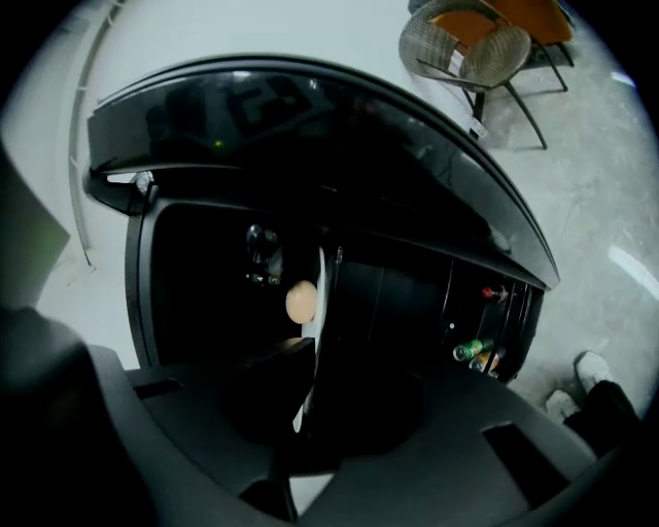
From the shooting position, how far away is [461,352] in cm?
36.2

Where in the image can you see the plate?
(321, 306)

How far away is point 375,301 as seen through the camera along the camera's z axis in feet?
1.355
